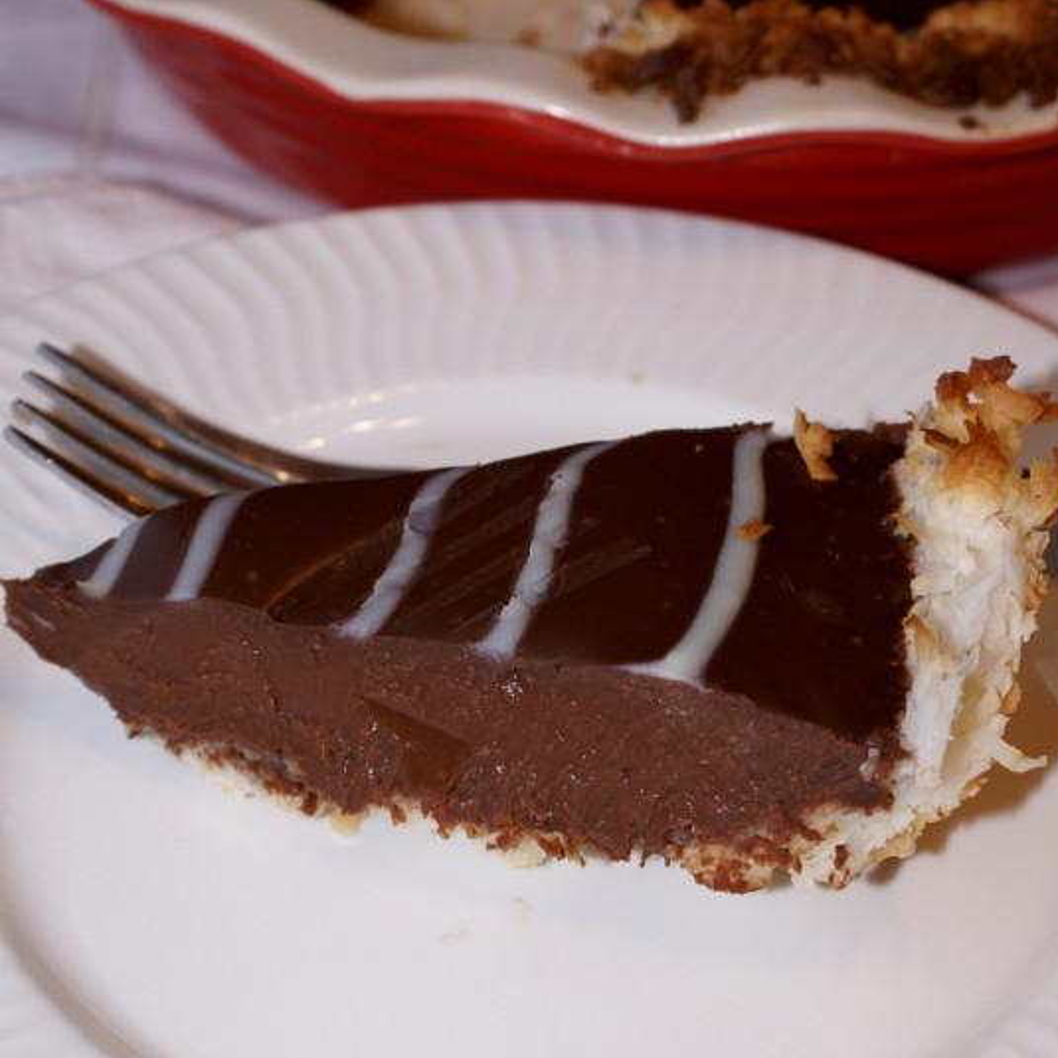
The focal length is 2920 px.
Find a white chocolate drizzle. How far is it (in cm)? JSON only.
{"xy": [726, 568], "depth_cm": 36.4}
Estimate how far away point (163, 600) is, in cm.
37.8
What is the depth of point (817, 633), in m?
0.360
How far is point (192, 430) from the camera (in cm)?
42.0
